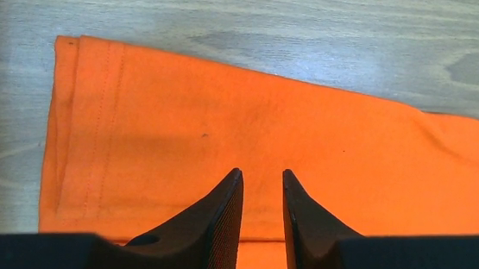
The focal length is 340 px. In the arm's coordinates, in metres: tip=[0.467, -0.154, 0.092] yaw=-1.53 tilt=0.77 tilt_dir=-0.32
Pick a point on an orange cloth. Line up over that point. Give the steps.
Orange cloth: pixel (150, 125)
Spot straight below the gripper: (230, 147)
Offset right in the image ≈ -0.045 m
Offset up in the image ≈ 0.016 m
Image right, in the arm's axes = (cos(yaw), sin(yaw)) = (cos(-1.53), sin(-1.53)) = (0.041, -0.999)
Image up, in the arm's axes = (-sin(yaw), cos(yaw)) = (0.999, 0.041)
Move = offset right * image right + offset up * image up = -0.045 * (0.041, -0.999) + 0.016 * (0.999, 0.041) = (0.014, 0.046) m
New position = tip + move = (0.467, -0.154) + (0.014, 0.046) = (0.481, -0.108) m
Length of the move = sqrt(0.014^2 + 0.046^2) = 0.048 m
Lined up to begin with (within 0.02 m)? 0.048 >= 0.02, so no
